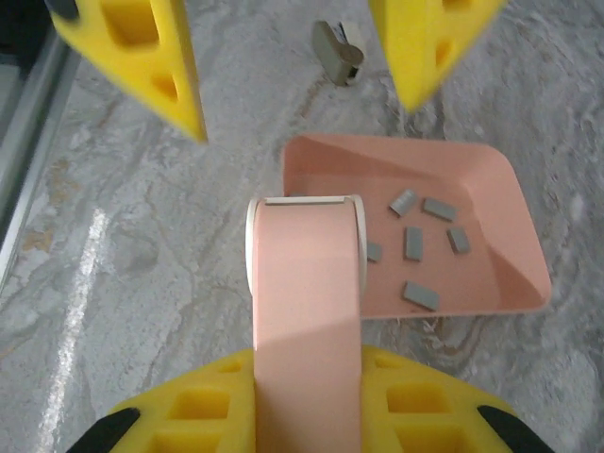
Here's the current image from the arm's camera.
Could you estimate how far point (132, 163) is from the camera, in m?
0.276 metres

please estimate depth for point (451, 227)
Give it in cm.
30.1 centimetres

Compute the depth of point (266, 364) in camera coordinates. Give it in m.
0.072 metres

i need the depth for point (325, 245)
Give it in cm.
7.6 centimetres

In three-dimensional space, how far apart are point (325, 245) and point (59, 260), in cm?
23.0 centimetres

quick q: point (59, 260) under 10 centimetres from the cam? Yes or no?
no

